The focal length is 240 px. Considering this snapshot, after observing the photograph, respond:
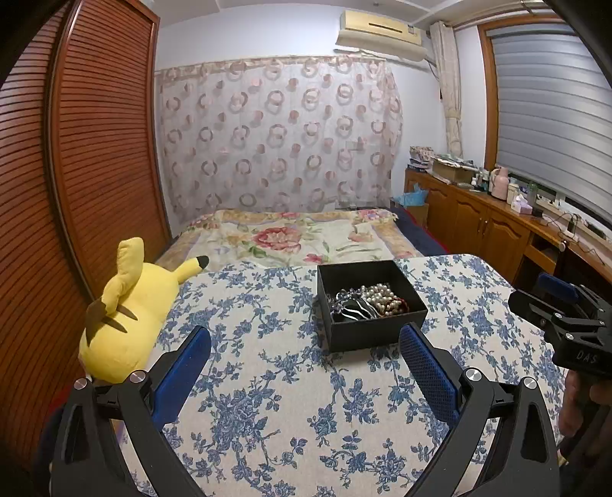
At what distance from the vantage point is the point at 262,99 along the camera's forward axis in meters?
1.701

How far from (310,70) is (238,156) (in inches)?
41.65

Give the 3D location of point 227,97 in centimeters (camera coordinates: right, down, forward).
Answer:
(-69.6, -144.8, 163.7)

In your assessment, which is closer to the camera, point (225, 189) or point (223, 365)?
point (223, 365)

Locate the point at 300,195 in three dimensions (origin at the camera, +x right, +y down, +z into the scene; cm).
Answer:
(-4.8, -61.5, 219.3)

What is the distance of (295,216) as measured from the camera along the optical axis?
149.9cm

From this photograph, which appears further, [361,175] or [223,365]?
[361,175]

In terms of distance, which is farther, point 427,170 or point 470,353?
point 427,170

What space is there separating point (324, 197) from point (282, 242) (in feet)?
3.888

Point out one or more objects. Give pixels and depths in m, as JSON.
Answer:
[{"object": "yellow plush toy", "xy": [126, 317], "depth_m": 0.442}, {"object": "black box", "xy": [369, 332], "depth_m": 0.271}]

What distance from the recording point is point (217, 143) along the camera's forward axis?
1833mm

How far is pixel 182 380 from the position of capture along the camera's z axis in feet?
0.246

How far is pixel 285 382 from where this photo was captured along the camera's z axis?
249 mm

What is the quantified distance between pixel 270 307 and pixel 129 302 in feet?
1.381

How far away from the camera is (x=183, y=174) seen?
1.908m

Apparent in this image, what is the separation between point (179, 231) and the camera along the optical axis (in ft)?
7.133

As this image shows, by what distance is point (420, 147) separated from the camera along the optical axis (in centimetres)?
202.6

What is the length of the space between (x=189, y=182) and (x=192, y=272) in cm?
166.3
